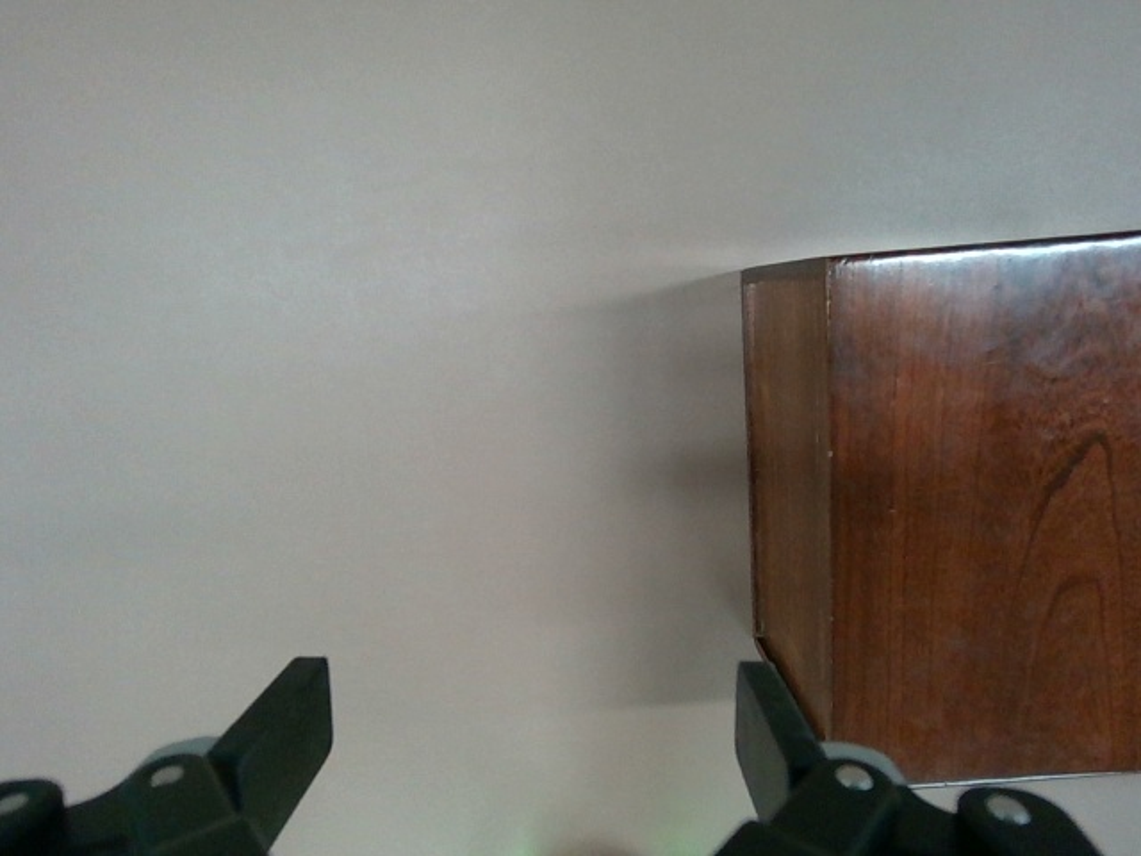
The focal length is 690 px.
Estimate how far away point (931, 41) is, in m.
0.56
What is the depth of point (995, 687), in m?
0.43
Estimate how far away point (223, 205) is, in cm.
58.8
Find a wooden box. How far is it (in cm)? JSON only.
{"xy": [945, 396], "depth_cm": 40.0}
